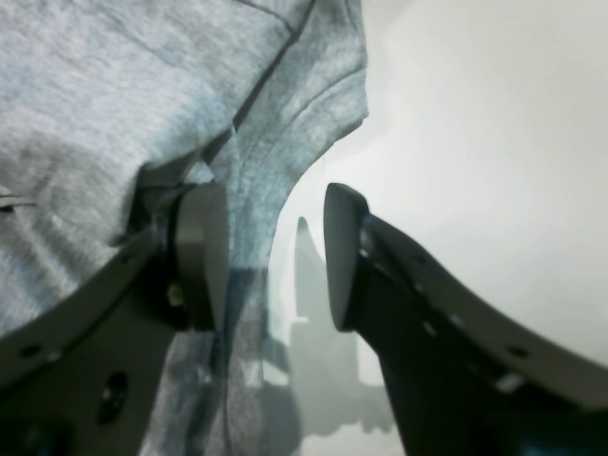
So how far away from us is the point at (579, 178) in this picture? 16.6 centimetres
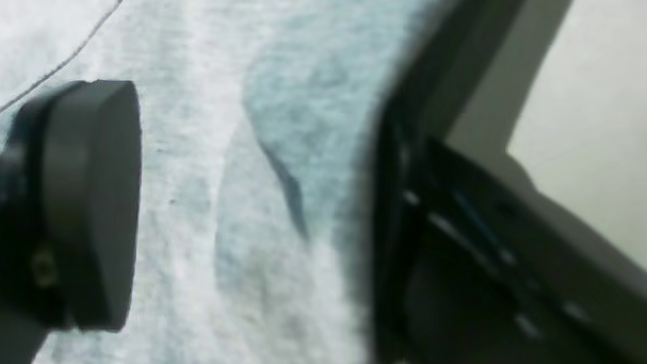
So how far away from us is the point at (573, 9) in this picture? 9.5 centimetres
